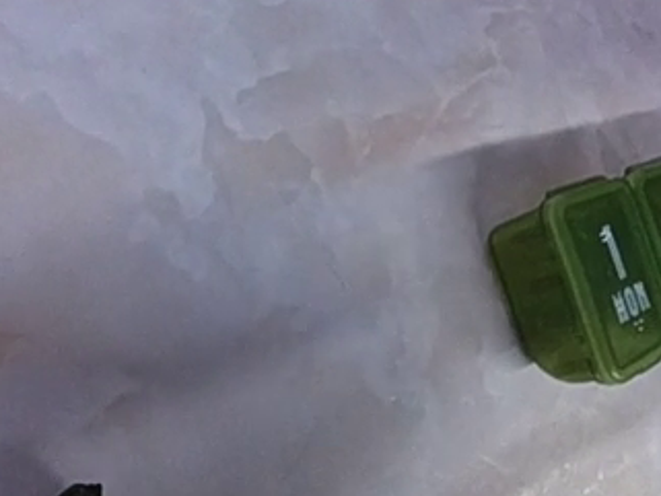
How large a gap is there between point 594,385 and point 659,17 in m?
0.135

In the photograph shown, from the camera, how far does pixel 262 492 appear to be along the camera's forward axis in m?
0.121

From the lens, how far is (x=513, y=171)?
0.167 meters

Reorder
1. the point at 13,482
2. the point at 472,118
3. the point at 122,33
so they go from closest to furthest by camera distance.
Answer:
1. the point at 13,482
2. the point at 122,33
3. the point at 472,118

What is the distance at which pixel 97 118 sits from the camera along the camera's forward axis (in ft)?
0.404

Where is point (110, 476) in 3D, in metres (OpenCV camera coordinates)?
(-0.036, 0.037, 0.110)

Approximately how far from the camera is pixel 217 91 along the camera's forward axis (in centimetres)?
13.6

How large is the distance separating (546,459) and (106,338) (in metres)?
0.096

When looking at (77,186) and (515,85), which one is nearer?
(77,186)

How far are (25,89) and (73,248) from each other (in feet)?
0.096

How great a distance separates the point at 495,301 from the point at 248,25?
78 mm

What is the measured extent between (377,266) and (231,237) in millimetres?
30

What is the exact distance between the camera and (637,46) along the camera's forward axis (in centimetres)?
20.8

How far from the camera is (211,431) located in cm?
12.0

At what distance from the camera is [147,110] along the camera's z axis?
0.128 metres

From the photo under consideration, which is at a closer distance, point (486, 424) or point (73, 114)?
point (73, 114)

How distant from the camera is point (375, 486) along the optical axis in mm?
131

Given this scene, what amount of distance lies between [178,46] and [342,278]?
5.4 centimetres

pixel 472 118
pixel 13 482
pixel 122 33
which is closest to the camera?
pixel 13 482

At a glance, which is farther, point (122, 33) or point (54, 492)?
point (122, 33)

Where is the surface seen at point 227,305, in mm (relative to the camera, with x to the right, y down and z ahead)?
(-18, 10, 127)

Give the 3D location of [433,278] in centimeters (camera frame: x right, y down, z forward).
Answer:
(2.1, 0.6, 14.8)

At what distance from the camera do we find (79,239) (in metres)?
0.117
